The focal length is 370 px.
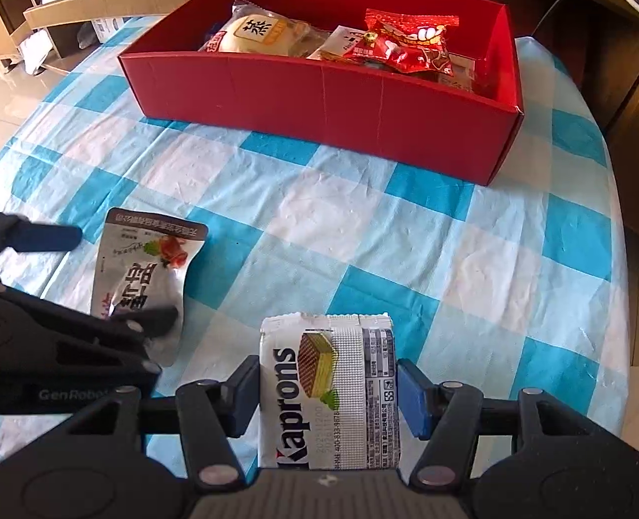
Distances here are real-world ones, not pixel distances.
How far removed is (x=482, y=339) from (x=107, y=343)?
0.596 feet

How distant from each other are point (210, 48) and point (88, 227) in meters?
0.15

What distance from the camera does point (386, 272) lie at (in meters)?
0.21

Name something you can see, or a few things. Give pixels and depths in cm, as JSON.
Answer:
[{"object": "checked cloth", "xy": [423, 243], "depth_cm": 21.3}, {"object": "red box", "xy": [324, 89], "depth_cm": 20.7}, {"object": "red packet", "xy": [406, 41], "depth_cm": 23.0}]

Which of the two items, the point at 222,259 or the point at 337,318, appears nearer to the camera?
the point at 337,318

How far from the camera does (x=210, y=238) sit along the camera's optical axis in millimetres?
222

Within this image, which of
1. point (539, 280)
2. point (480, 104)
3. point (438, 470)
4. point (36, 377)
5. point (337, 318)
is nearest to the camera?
point (438, 470)

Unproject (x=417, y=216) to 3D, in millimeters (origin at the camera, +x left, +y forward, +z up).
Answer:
(-60, 222, 27)

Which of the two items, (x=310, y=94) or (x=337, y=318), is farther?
(x=310, y=94)

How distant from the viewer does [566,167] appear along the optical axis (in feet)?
0.77

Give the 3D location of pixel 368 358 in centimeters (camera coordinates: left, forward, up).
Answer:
(-1.8, 13.3, -3.7)

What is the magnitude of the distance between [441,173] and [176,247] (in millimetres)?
174

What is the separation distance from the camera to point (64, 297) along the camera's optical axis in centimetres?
20.5

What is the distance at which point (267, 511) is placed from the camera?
0.150 feet

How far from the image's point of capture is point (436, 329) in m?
0.19

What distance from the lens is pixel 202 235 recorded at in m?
0.21

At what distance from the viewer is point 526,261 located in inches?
8.00

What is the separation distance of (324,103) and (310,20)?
7.57 inches
